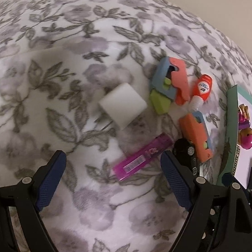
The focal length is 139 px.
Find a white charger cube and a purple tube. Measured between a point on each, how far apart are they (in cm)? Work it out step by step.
White charger cube: pixel (123, 107), depth ~ 15.1 cm
Purple tube: pixel (142, 157), depth ~ 15.3 cm
Difference in the image plane ~ 6.3 cm
Depth difference = 15.3 - 15.1 = 0.2 cm
Total distance = sqrt(difference in the image plane**2 + depth difference**2) = sqrt(6.3**2 + 0.2**2) = 6.3 cm
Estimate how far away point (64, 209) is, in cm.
13.6
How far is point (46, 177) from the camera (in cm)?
7.7
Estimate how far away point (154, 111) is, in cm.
18.0
